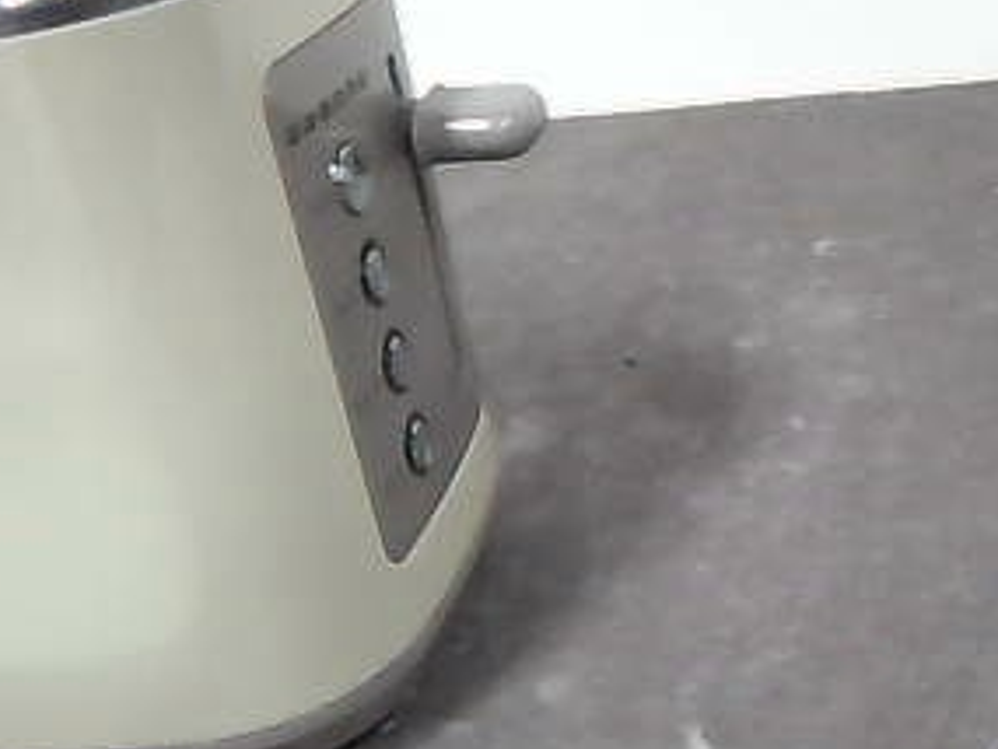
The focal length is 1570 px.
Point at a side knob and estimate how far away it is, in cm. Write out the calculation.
Location: (477, 117)
Edge pixels: (410, 127), (547, 119)
Span in pixels = √((547 − 410)² + (127 − 119)²) = 137 px
Real span ≈ 3.1 cm
Depth = focal length × real span ÷ span in pixels = 1570 × 3.1 ÷ 137 = 35.5 cm
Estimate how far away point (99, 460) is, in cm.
30.4
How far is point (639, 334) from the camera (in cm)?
55.9
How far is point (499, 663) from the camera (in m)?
0.393
